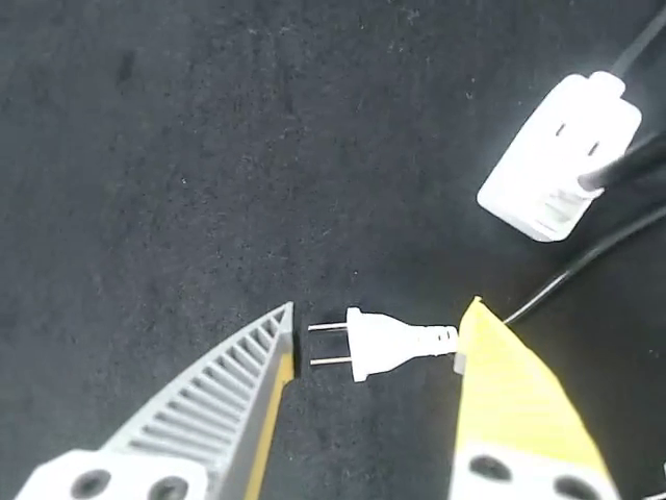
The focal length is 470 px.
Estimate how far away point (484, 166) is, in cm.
17.2
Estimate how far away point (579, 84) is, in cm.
15.5
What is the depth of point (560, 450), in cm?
7.4
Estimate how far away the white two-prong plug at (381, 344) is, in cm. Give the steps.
Real span ≈ 2.0 cm
Endpoints: (376, 373), (387, 316)
Span in pixels = √((387 − 376)² + (373 − 316)²) = 58 px
Distance = focal length × real span ÷ span in pixels = 470 × 2.0 ÷ 58 = 16.2 cm
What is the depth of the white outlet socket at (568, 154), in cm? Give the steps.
Real span ≈ 2.7 cm
Endpoints: (523, 124), (593, 171)
Span in pixels = √((593 − 523)² + (171 − 124)²) = 84 px
Distance = focal length × real span ÷ span in pixels = 470 × 2.7 ÷ 84 = 15.1 cm
